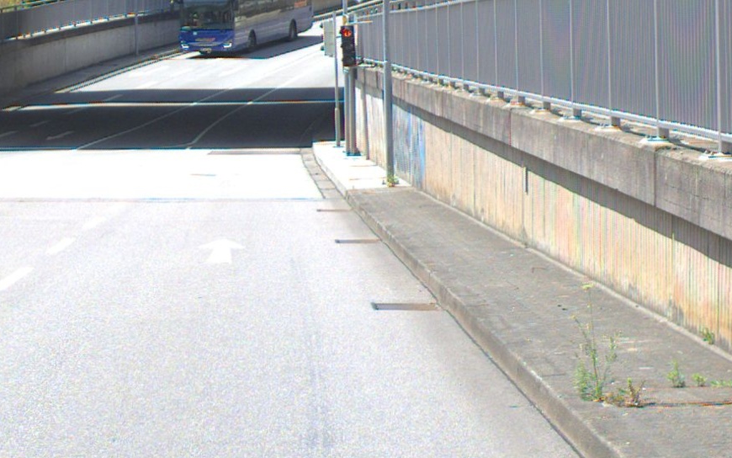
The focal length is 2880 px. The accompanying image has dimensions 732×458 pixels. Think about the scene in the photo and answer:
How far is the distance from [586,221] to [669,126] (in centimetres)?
261

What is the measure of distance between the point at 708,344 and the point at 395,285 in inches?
299

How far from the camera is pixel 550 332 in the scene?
17218mm

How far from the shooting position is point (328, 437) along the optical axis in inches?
514

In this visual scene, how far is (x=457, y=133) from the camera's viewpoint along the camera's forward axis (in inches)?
1608

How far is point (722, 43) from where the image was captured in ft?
54.8

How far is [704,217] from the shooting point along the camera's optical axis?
1649 cm

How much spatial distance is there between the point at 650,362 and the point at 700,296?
2.30m

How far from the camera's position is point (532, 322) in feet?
58.7

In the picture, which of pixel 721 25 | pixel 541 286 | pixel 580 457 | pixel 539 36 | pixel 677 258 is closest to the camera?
pixel 580 457

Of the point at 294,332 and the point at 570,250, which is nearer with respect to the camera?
the point at 294,332

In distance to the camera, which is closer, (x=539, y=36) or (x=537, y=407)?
(x=537, y=407)

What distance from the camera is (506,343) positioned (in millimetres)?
17954

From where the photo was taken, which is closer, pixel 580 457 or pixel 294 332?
pixel 580 457

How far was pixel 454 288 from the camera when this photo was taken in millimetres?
22936

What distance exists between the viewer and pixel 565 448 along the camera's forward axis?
12.6 metres

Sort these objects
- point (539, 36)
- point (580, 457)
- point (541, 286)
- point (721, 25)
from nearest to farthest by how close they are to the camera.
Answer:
point (580, 457) < point (721, 25) < point (541, 286) < point (539, 36)

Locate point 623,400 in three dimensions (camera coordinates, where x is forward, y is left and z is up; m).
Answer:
(13.18, -1.17, -0.77)

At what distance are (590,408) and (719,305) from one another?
3.35 meters

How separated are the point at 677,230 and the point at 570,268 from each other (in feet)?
14.5

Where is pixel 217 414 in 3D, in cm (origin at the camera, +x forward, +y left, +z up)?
(1402, 72, -89)

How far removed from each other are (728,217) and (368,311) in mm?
5537

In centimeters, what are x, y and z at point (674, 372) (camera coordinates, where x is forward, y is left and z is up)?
(1460, -155, -72)
